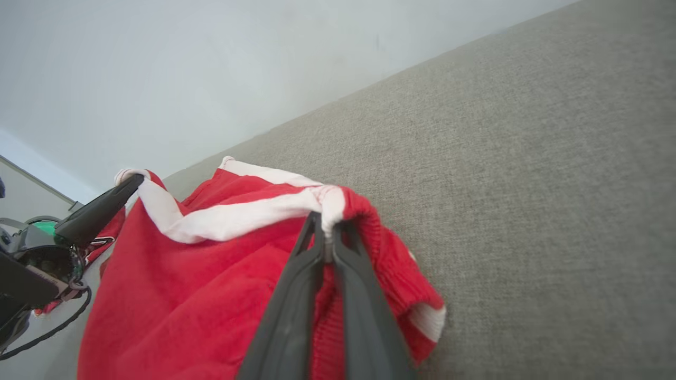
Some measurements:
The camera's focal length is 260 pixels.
[request] State how much farther from the camera the point at x=504, y=239 is than the point at x=609, y=301. Round it.
[reply] around 3 centimeters
[request] Is it the case that the point at x=478, y=75 lies farther from the camera than the point at x=158, y=119? Yes or no?
[reply] no
[request] Estimate the distance from the camera to the point at x=587, y=191. Round it.
[reply] around 10 centimeters
[request] What's the depth to the point at x=625, y=83? Round it.
[reply] around 12 centimeters
[request] The point at x=504, y=239 and the point at x=609, y=301: distance? Round it.
[reply] around 4 centimeters
[request] Say the depth of the point at x=618, y=143. Round it.
[reply] around 10 centimeters
